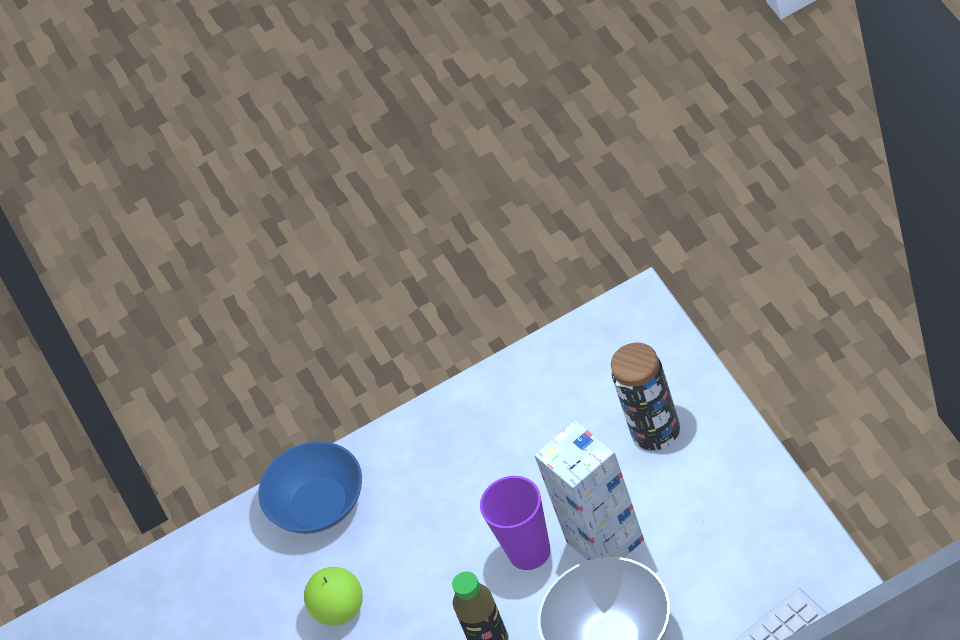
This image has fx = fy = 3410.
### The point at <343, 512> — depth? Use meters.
4.12 m from the camera.

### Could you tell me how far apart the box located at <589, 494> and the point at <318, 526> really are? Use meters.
They're about 0.40 m apart.

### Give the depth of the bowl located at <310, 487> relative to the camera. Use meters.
4.16 m or so.

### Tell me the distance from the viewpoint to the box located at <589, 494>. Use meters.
That's 3.88 m.

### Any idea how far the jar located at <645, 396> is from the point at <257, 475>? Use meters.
They're about 1.14 m apart.

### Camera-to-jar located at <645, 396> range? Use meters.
3.99 m, roughly.

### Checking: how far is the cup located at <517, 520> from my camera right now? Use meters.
4.03 m from the camera.

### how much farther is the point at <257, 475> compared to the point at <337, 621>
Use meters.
Approximately 0.99 m.

